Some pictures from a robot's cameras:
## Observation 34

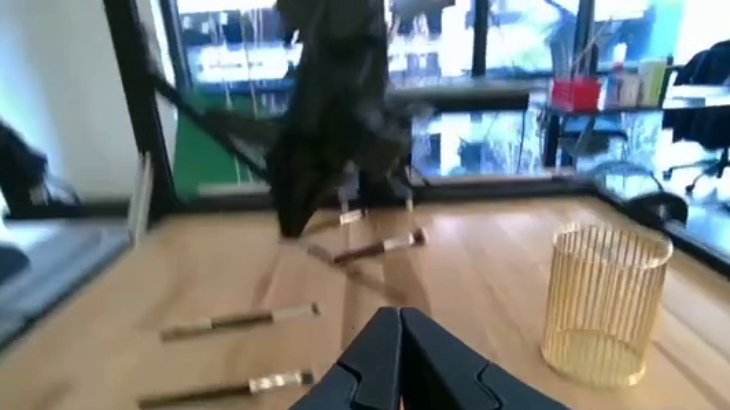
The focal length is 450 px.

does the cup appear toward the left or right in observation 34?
right
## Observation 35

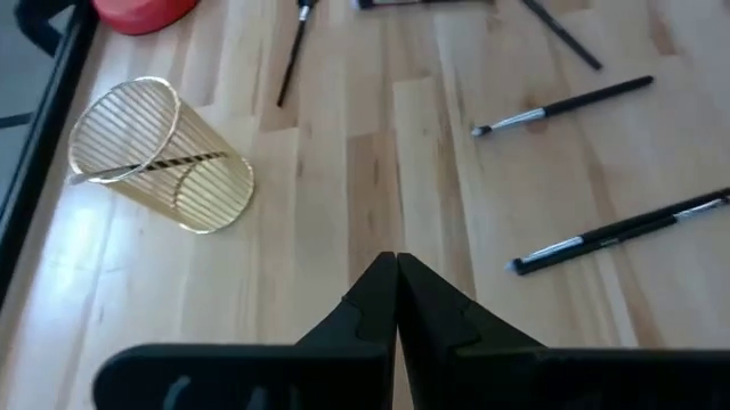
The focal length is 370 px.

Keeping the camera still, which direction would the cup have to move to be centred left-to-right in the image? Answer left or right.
right
